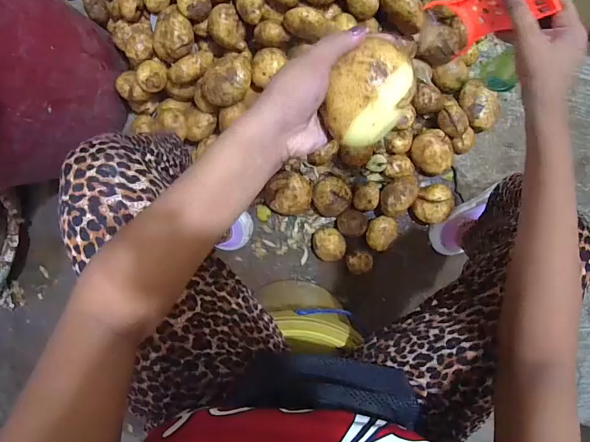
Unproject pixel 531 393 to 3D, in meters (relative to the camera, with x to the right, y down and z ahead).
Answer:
(0.206, 0.144, 0.261)

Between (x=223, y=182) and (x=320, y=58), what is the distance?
0.390ft

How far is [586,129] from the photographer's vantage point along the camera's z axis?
694 mm

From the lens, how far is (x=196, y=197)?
282 mm

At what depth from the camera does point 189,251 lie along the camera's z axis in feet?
0.970

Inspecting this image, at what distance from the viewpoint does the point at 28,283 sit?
0.788 metres

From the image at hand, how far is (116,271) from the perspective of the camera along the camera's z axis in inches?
10.57

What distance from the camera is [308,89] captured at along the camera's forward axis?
0.903 feet

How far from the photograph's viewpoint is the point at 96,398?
0.683ft

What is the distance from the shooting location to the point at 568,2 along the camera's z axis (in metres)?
0.211

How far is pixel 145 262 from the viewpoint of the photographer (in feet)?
0.889

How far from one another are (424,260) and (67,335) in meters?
0.723

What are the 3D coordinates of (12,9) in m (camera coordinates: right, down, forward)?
(-0.327, -0.257, 0.318)

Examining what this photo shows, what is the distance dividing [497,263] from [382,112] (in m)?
0.219

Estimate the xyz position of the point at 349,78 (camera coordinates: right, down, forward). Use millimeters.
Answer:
(43, -106, 276)
